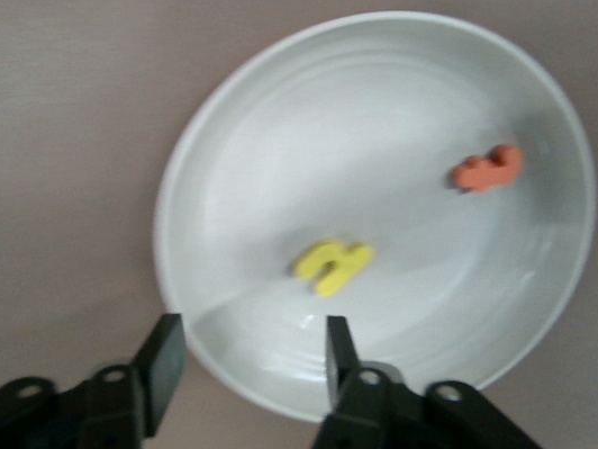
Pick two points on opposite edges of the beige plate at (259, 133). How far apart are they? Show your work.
Real size ≈ 19.8 cm
Opposite edges: (154, 256), (592, 166)
Size in the image = √((592 − 154)² + (256 − 166)²) = 447 px
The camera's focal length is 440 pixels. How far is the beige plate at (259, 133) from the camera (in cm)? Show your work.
Distance = focal length × real size ÷ size in the image = 440 × 19.8 ÷ 447 = 19.5 cm
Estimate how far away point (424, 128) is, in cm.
20.3
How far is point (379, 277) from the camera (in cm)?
22.2
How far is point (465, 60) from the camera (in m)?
0.185
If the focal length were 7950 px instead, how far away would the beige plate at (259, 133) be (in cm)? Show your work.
Distance = focal length × real size ÷ size in the image = 7950 × 19.8 ÷ 447 = 352.1 cm
